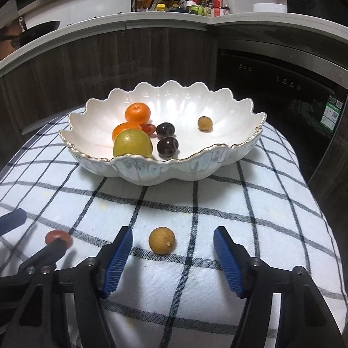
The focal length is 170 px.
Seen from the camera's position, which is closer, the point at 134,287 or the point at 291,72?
the point at 134,287

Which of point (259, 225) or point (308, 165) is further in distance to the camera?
point (308, 165)

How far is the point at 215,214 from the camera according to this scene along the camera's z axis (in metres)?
0.158

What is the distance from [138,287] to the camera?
0.344 feet

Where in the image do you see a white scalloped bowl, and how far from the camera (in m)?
(143, 171), 0.129 m

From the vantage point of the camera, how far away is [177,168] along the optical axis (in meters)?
0.133

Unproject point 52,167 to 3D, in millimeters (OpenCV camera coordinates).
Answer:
(-200, -14, 217)

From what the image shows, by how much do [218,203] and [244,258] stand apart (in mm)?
95

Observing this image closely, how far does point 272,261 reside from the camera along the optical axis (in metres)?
0.113

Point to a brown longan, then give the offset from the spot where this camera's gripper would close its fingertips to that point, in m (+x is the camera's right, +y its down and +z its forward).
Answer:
[161, 240], offset (-0.010, 0.007, -0.006)

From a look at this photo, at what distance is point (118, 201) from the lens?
17.3 centimetres

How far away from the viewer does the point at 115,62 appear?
21.36 inches

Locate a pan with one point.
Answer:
(26, 32)

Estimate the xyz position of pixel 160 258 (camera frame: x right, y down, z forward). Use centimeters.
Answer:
(-1.1, 7.1, 12.5)

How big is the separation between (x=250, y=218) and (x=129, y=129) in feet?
0.539

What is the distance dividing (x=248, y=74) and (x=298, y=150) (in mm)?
325

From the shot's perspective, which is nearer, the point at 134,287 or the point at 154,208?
the point at 134,287

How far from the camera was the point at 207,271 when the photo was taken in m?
0.115

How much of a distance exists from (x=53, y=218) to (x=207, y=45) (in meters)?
0.848

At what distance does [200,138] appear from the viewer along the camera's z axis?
25.4cm
